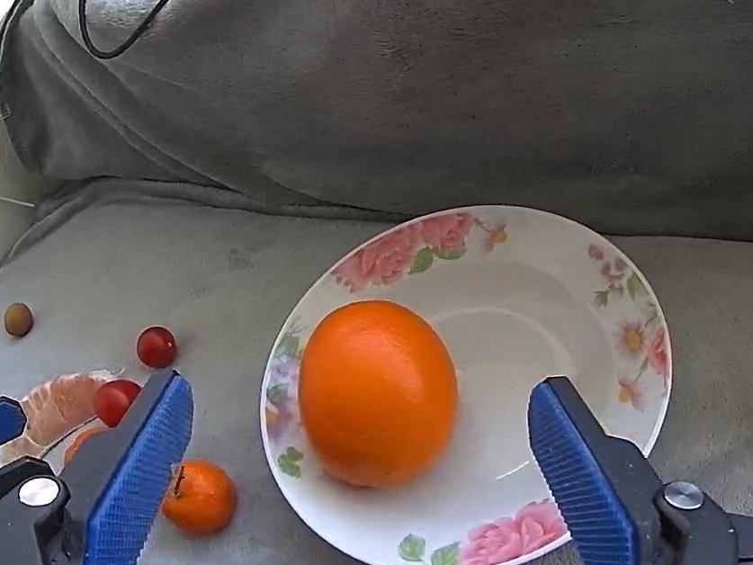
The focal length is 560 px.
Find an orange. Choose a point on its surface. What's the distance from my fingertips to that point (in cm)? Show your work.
Where the fingertips would meet: at (360, 389), depth ≈ 12.9 cm
Orange: at (378, 394), depth ≈ 19.7 cm
Forward = object depth − fingertip depth = 19.7 − 12.9 = 6.8 cm
Right of the fingertips ≈ 0.7 cm
Down from the fingertips ≈ 2.1 cm
Distance = √(forward² + right² + down²) = √(6.8² + 0.7² + 2.1²) = 7.2 cm
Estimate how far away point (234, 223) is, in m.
0.391
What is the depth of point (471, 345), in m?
0.257
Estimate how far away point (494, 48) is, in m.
0.223
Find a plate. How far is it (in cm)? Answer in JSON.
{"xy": [533, 300], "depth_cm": 25.5}
